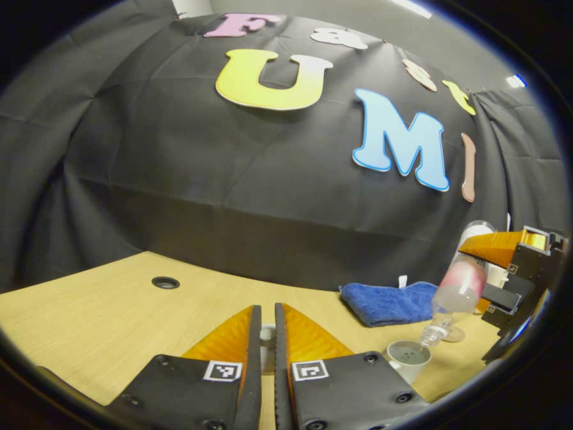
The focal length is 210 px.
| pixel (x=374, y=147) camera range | 51 cm |
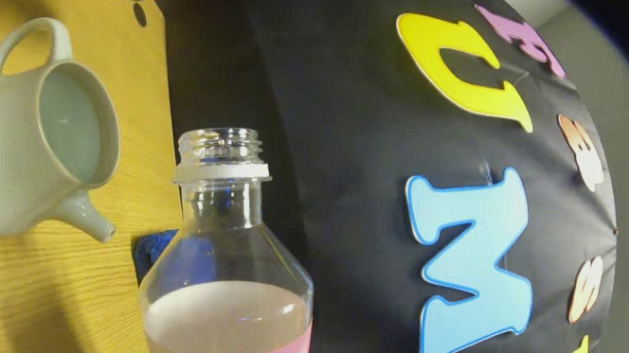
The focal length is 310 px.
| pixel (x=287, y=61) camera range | 47 cm |
